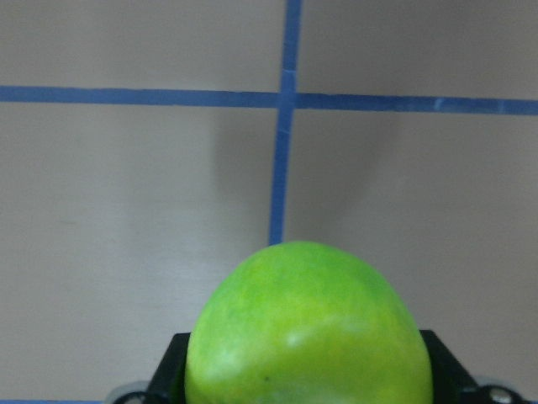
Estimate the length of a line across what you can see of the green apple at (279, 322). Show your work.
True size ~ 9.1 cm
Edges: (197, 322), (414, 322)
Size in the image = 414 - 197 = 217 px
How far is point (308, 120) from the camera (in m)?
0.26
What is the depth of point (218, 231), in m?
0.28
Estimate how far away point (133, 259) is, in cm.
27.9
